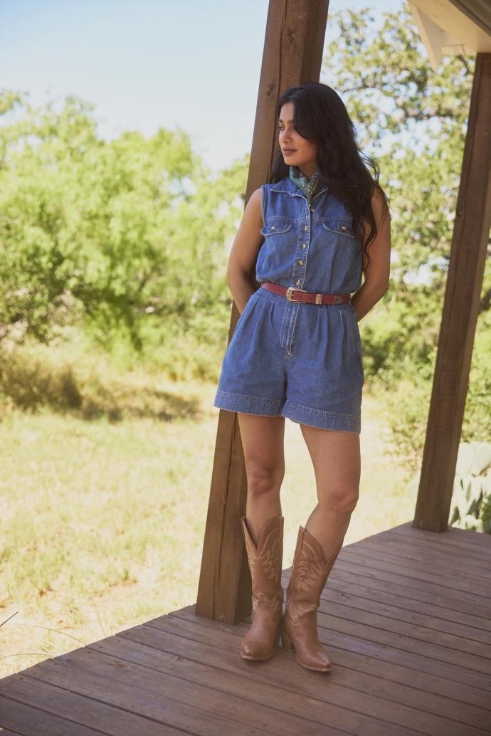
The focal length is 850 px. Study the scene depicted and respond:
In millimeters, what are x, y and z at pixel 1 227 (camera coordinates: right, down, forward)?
(-3107, -1791, 10820)

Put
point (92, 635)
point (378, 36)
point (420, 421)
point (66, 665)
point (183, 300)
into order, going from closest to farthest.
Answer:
point (66, 665) → point (92, 635) → point (420, 421) → point (378, 36) → point (183, 300)

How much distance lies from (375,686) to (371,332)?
30.0 ft

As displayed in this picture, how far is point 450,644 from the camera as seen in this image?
8.86ft

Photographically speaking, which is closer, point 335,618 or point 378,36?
point 335,618

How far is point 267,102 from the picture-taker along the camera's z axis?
2521mm

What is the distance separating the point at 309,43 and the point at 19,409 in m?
8.95

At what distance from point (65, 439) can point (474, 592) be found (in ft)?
23.8

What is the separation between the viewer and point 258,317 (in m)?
2.31

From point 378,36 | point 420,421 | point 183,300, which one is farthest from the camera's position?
point 183,300

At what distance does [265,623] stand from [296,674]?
6.7 inches

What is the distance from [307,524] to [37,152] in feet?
36.4

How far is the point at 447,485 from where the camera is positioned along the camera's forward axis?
4086 millimetres

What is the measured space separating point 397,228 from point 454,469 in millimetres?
6809

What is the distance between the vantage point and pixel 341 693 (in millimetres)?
2244

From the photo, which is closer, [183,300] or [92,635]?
[92,635]

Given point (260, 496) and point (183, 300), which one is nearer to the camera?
point (260, 496)

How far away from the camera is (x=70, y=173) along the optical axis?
39.0 feet

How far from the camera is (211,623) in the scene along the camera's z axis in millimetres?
2658

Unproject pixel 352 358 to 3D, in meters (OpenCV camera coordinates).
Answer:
(0.29, -0.03, 2.29)

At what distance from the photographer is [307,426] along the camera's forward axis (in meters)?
2.32

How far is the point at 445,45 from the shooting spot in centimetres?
425

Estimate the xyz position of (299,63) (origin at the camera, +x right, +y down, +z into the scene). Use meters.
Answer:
(0.16, -0.88, 2.46)
